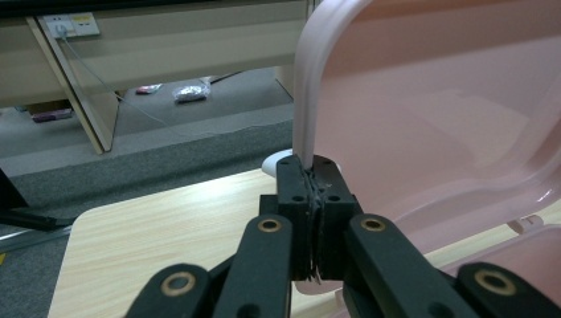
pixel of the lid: [311, 100]
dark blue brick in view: No.
